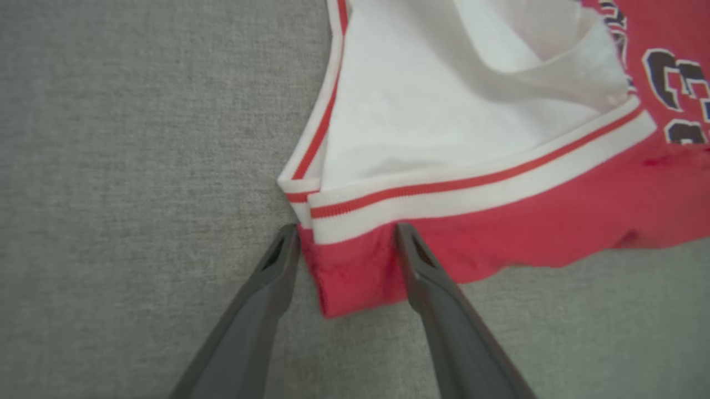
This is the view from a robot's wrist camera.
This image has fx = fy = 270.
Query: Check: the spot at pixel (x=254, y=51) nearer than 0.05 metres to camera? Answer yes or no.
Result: No
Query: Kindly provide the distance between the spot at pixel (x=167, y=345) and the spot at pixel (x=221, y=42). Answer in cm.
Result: Approx. 10.9 centimetres
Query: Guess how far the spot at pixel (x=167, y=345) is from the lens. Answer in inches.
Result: Approx. 3.3 inches
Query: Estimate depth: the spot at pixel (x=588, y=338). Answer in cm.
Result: Approx. 12.3 centimetres
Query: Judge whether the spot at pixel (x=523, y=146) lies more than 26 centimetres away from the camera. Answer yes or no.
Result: No
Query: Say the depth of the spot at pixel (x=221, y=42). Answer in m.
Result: Approx. 0.101 metres
